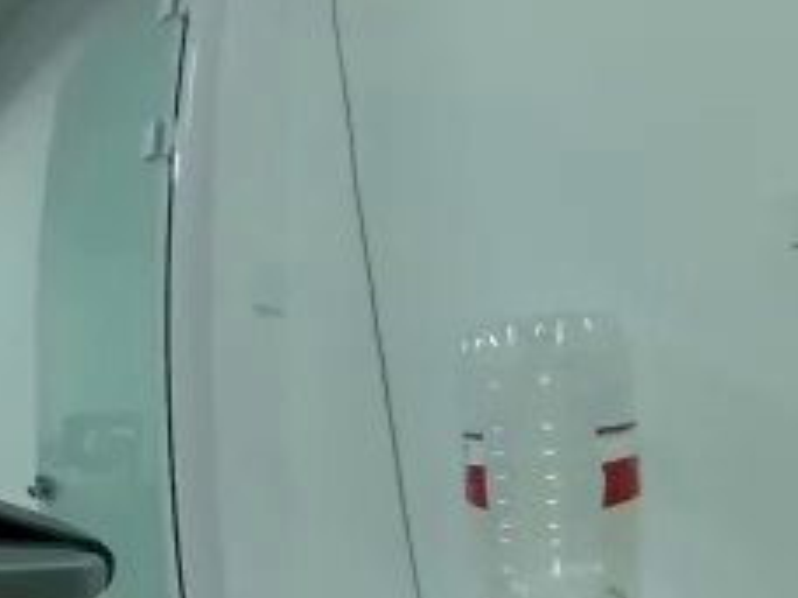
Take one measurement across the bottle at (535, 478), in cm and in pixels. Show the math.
Real span ≈ 23.2 cm
Endpoints: (463, 482), (641, 474)
Span in the image = √((641 - 463)² + (482 - 474)²) = 178 px
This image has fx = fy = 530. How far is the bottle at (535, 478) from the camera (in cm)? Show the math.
Distance from the camera = focal length × real span / span in the image = 530 × 23.2 / 178 = 69.1 cm
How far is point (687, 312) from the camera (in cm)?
78.3
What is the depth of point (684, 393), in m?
0.78
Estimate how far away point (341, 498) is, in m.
1.04
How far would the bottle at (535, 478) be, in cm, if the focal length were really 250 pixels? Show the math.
Distance from the camera = focal length × real span / span in the image = 250 × 23.2 / 178 = 32.6 cm
